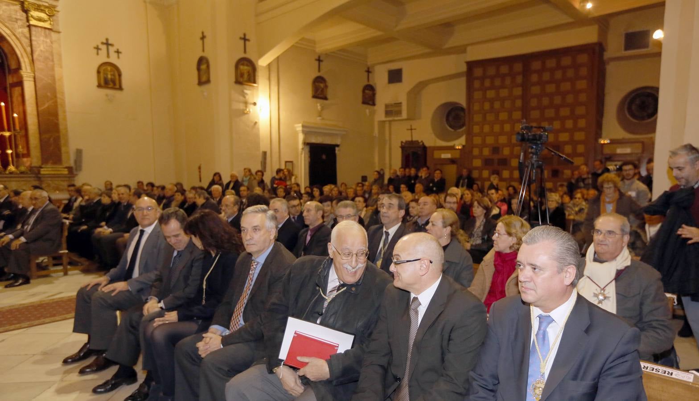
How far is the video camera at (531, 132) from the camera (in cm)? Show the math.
Edge pixels: (516, 132), (548, 140)
Actual size ≈ 30.0 cm
Apparent size = √((548 - 516)² + (140 - 132)²) = 33 px
Focal length ≈ 400 px
Depth = focal length × actual size / apparent size = 400 × 30.0 / 33 = 363.6 cm
